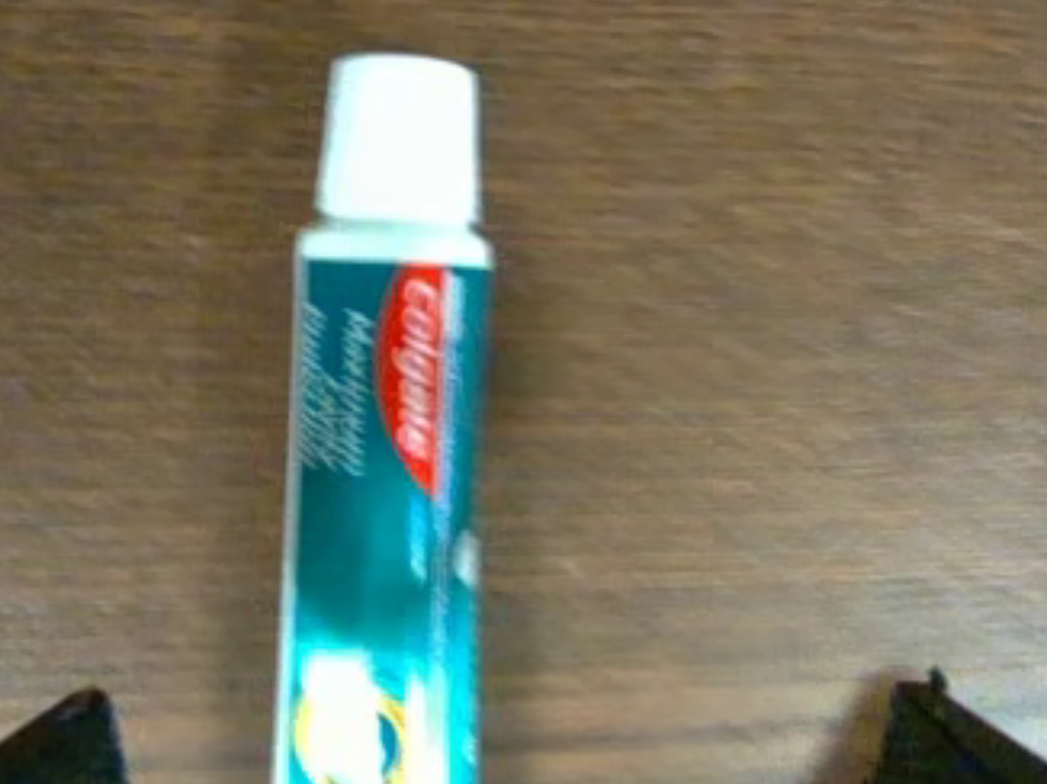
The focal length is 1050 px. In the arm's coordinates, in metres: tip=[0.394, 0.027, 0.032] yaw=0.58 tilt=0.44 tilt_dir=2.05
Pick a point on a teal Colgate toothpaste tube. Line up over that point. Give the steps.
Teal Colgate toothpaste tube: at (374, 730)
Spot straight below the gripper: (492, 659)
Error right in the picture: about -0.014 m
Error up in the picture: about -0.006 m
Picture right, in the arm's axes = (cos(yaw), sin(yaw)) = (cos(0.58), sin(0.58)) = (0.836, 0.548)
Picture up, in the arm's axes = (-sin(yaw), cos(yaw)) = (-0.548, 0.836)
Move = error right * picture right + error up * picture up = -0.014 * (0.836, 0.548) + (-0.006) * (-0.548, 0.836) = (-0.008, -0.013) m
New position = tip + move = (0.394, 0.027) + (-0.008, -0.013) = (0.386, 0.014) m
Distance to move = sqrt((-0.008)^2 + (-0.013)^2) = 0.015 m
Already lined up (within 0.02 m)? 0.015 < 0.02, so yes
